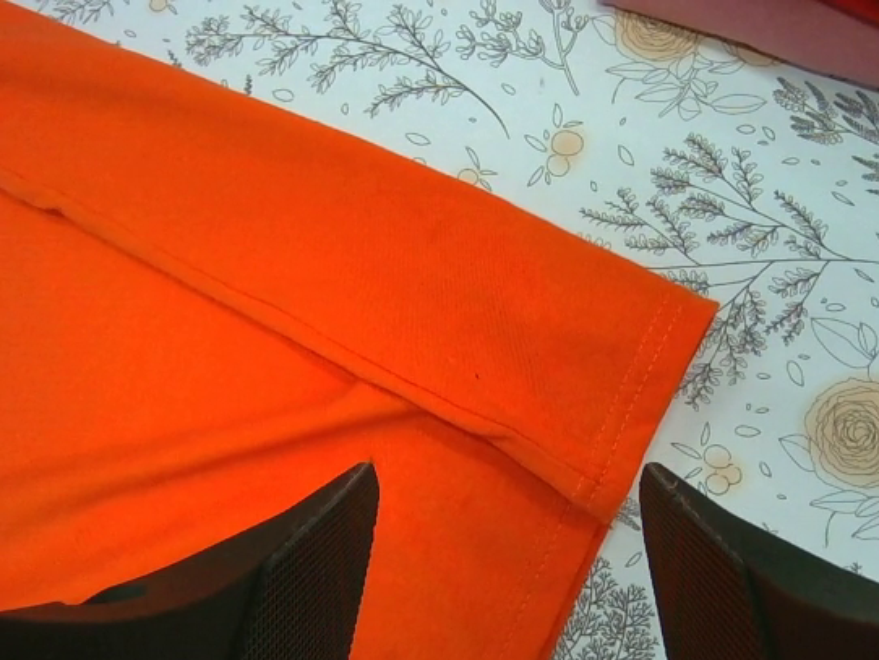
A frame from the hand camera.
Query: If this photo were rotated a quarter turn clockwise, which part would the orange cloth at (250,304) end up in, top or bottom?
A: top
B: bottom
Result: A
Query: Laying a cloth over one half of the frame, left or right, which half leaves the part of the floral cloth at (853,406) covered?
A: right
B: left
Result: A
